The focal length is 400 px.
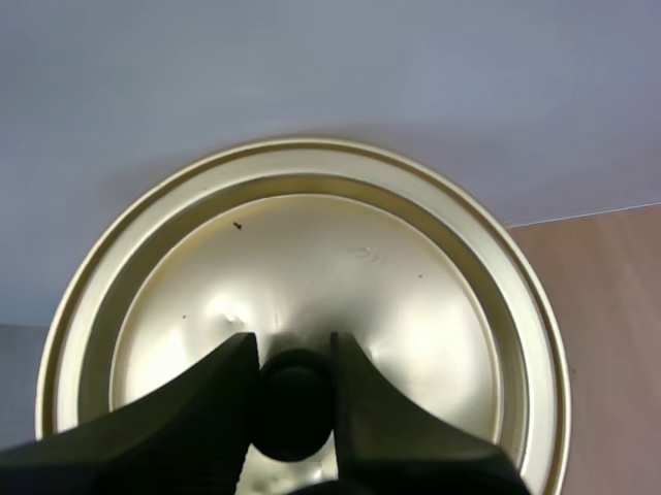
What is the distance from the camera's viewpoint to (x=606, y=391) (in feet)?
0.921

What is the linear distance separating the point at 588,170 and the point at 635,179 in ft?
0.165

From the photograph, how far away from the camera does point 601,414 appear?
277 millimetres

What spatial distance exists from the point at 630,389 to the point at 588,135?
19.3cm

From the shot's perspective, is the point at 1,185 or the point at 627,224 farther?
the point at 627,224

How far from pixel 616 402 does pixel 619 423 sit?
0.013 m

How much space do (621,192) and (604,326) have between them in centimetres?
9.8

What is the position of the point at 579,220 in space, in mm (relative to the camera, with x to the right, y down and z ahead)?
(192, -21, 317)

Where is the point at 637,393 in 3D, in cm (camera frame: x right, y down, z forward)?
(21.0, 10.3, 27.8)

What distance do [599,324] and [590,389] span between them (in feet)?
0.157

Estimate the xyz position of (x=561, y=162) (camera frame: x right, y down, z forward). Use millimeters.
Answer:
(125, -47, 223)

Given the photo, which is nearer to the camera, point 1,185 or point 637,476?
point 1,185

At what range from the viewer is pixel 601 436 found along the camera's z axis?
10.74 inches

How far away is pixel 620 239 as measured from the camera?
31.0 centimetres

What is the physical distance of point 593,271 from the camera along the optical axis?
0.305m

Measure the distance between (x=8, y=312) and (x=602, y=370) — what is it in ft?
1.517

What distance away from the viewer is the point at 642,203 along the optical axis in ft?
1.006

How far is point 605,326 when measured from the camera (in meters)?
0.293

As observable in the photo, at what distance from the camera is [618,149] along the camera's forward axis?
0.216m

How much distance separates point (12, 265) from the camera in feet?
0.808
